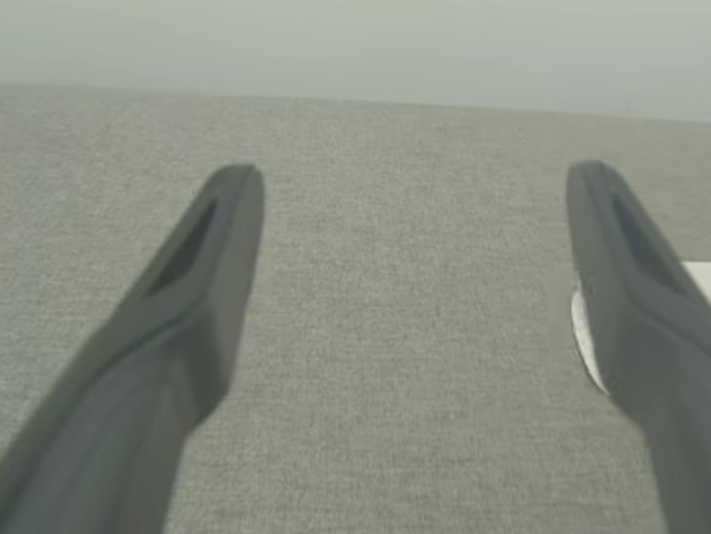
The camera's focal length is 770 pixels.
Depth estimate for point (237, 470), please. It's about 26.3 cm away.
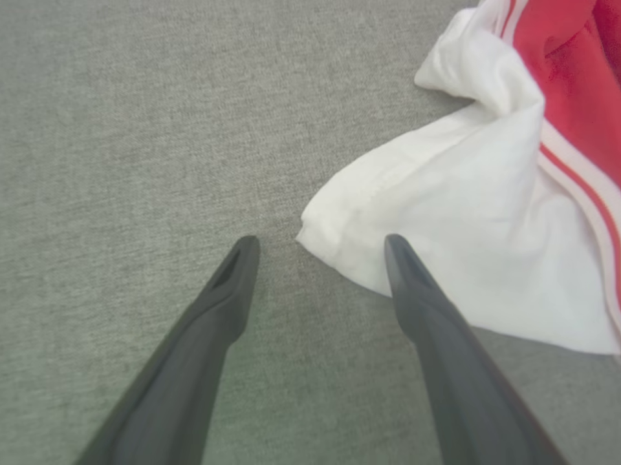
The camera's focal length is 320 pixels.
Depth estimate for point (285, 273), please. It's about 11.9 cm away.
